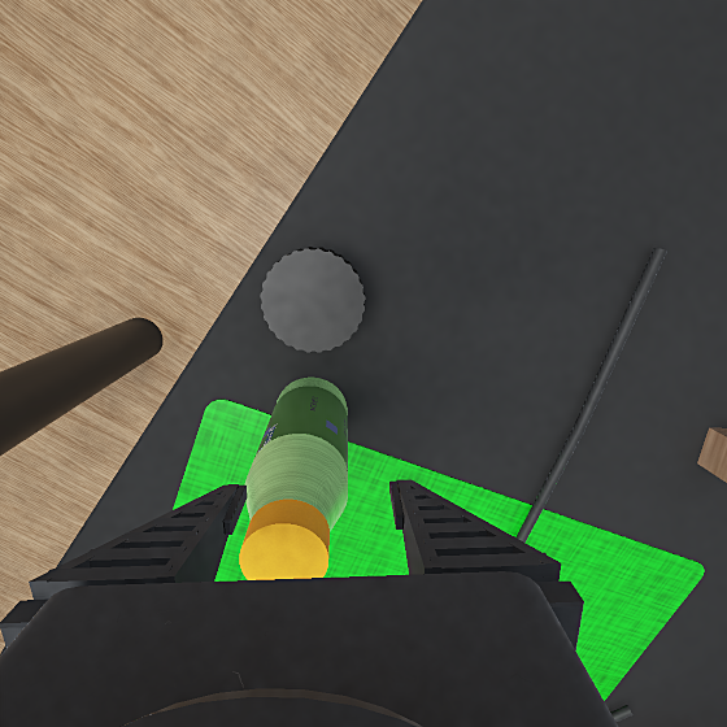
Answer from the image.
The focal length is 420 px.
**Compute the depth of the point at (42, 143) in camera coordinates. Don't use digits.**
Seventy-seven centimetres.

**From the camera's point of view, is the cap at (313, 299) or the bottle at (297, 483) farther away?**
The cap.

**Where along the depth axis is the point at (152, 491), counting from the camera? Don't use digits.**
Twenty-seven centimetres.

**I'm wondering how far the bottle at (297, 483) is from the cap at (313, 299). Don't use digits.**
Ten centimetres.

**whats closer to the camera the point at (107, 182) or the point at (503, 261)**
The point at (503, 261).

